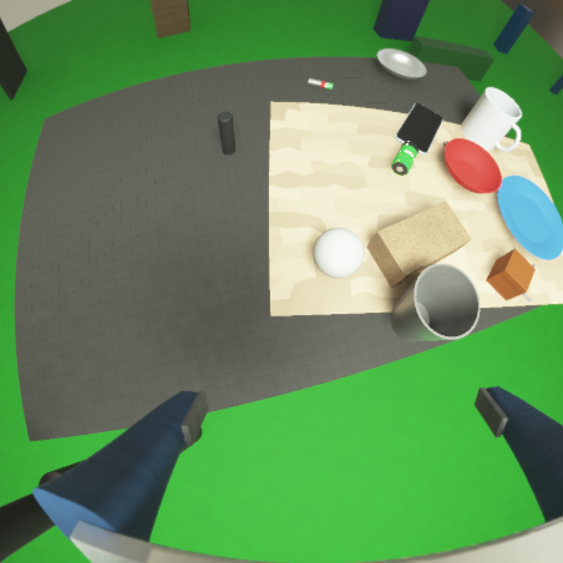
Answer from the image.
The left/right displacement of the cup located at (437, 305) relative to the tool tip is 15.9 centimetres to the right.
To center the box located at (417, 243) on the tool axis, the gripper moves 12.9 centimetres to the right and 0.5 centimetres up.
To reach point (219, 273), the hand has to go left.
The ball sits 30.2 centimetres from the gripper's fingertips.
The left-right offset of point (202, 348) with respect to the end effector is 16.0 centimetres to the left.
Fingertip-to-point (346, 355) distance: 32.5 centimetres.
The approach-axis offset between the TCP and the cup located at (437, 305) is 31.7 centimetres.
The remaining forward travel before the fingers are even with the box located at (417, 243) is 34.0 centimetres.
